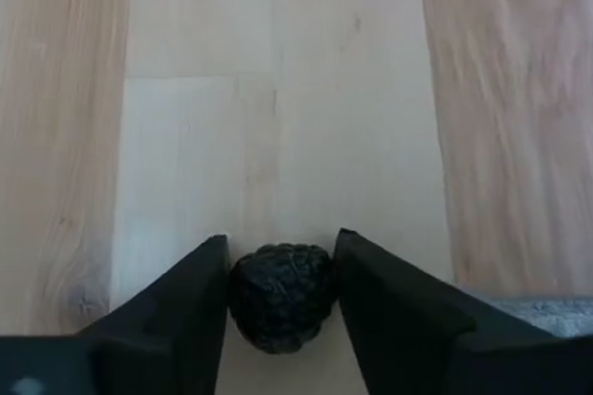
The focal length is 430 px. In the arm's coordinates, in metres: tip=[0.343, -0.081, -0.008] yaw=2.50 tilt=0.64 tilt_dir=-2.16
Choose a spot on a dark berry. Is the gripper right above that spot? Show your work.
Dark berry: at (280, 297)
Going straight down, the gripper lands at: (278, 251)
Offset right in the image: about 0.000 m
Offset up in the image: about -0.011 m
Image right, in the arm's axes = (cos(yaw), sin(yaw)) = (cos(2.50), sin(2.50)) = (-0.801, 0.598)
Image up, in the arm's axes = (-sin(yaw), cos(yaw)) = (-0.598, -0.801)
Move = offset right * image right + offset up * image up = 0.000 * (-0.801, 0.598) + (-0.011) * (-0.598, -0.801) = (0.007, 0.009) m
Goal = tip + move = (0.343, -0.081) + (0.007, 0.009) = (0.350, -0.072) m
Distance to move = sqrt(0.007^2 + 0.009^2) = 0.011 m
Lined up (within 0.02 m)? 0.011 < 0.02, so yes
